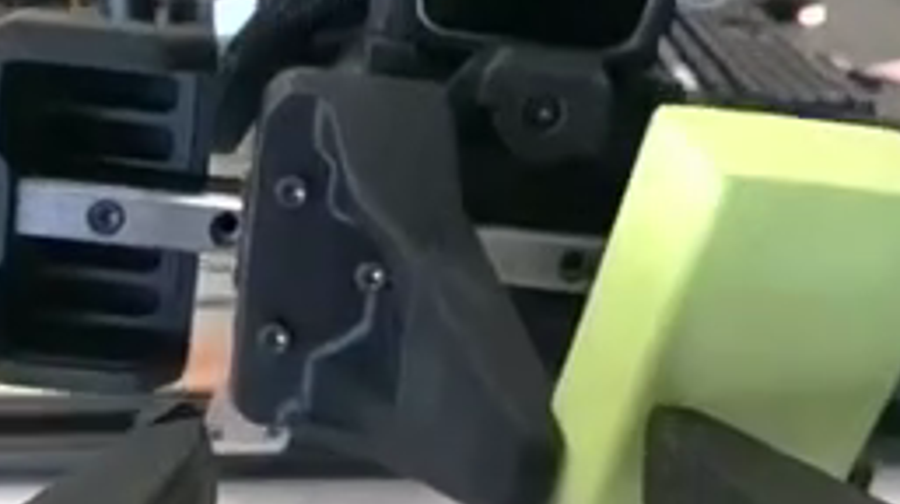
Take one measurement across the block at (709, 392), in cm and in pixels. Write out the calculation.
Real span: about 3.1 cm
Edge pixels: (576, 341), (863, 452)
Apparent span = sqrt((863 - 576)^2 + (452 - 341)^2) = 308 px
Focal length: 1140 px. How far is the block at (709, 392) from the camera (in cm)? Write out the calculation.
Distance from the camera = focal length * real span / apparent span = 1140 * 3.1 / 308 = 11.5 cm
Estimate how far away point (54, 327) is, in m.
0.200
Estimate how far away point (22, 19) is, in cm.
17.6
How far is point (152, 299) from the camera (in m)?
0.201
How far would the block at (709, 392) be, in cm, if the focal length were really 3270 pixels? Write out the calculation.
Distance from the camera = focal length * real span / apparent span = 3270 * 3.1 / 308 = 32.9 cm
